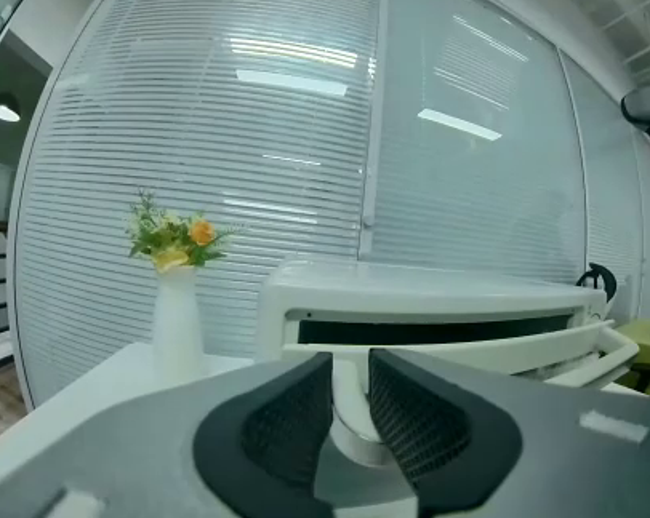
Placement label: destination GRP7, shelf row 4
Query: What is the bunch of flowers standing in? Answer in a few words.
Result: A white vase
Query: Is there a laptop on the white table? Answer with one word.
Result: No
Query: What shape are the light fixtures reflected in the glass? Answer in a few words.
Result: Long, thin rectangles
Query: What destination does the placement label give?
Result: The label gives the destination as GRP7.
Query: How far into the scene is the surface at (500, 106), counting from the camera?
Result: 65.8 cm.
